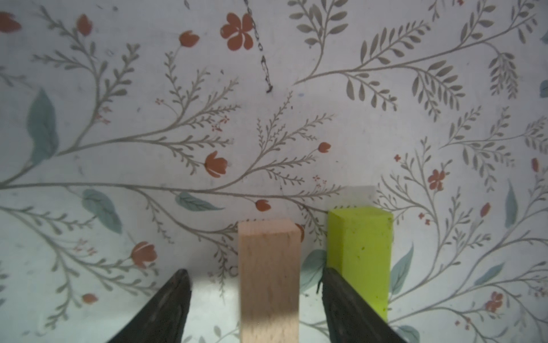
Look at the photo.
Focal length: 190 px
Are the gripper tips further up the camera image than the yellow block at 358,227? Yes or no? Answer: No.
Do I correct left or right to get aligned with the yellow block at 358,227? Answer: Right, as far as I can tell.
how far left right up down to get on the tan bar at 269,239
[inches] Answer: Move the gripper 0.2 inches to the right and 0.8 inches up.
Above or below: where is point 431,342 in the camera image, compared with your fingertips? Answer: Point 431,342 appears below the fingertips in the camera image.
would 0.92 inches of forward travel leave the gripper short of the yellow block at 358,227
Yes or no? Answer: No
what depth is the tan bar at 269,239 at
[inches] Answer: About 3.5 inches from the camera.
